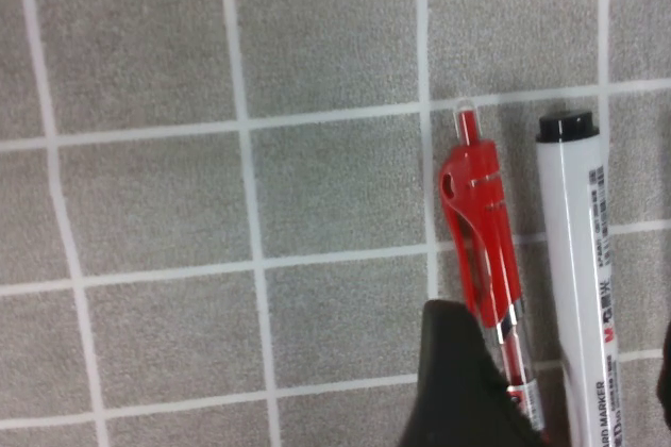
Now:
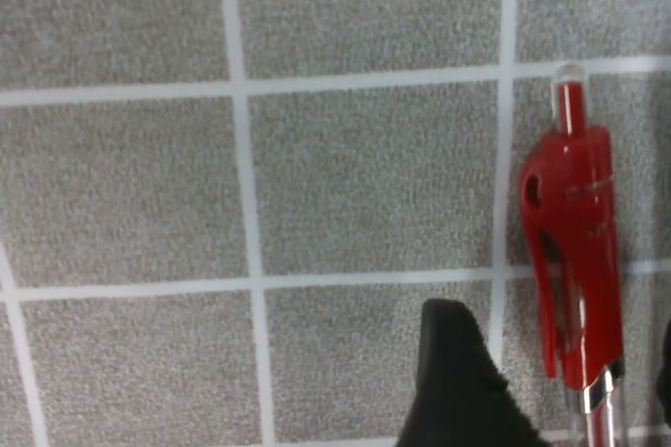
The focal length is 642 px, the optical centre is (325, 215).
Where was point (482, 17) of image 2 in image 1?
[405, 71]
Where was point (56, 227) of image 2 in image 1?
[114, 229]
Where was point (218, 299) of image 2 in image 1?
[231, 278]
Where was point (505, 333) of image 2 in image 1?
[440, 293]
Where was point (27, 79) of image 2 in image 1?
[95, 125]
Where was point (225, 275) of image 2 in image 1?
[236, 259]
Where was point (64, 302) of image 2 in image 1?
[117, 286]
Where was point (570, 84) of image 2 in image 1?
[465, 112]
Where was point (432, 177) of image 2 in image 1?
[379, 180]
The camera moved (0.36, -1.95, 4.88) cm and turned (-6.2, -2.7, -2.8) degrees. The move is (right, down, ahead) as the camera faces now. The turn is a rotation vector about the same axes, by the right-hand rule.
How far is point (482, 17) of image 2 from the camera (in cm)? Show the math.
Same point in image 1: (405, 71)
Lens distortion: small
With the camera's turn undone = (405, 71) rotated by (6.2, 2.7, 2.8) degrees = (448, 0)
Disparity in x = 448 - 482 = -34 px
Pixels from centre = 448 - 325 = 123 px
Depth = (focal length * move right - pixels from centre * move ahead) / disparity = (642 * 0.36 - 123 * 4.88) / (-34) = (231.12 - 600.24) / (-34) = -369.12 / (-34) = 10.9 cm
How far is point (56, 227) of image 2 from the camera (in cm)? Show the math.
Same point in image 1: (114, 229)
Lens distortion: small
With the camera's turn undone = (114, 229) rotated by (6.2, 2.7, 2.8) degrees = (147, 150)
Disparity in x = 147 - 56 = 91 px
Pixels from centre = 147 - 325 = -178 px
Depth = (focal length * move right - pixels from centre * move ahead) / disparity = (642 * 0.36 - (-178) * 4.88) / 91 = (231.12 - (-868.64)) / 91 = 1099.76 / 91 = 12.1 cm
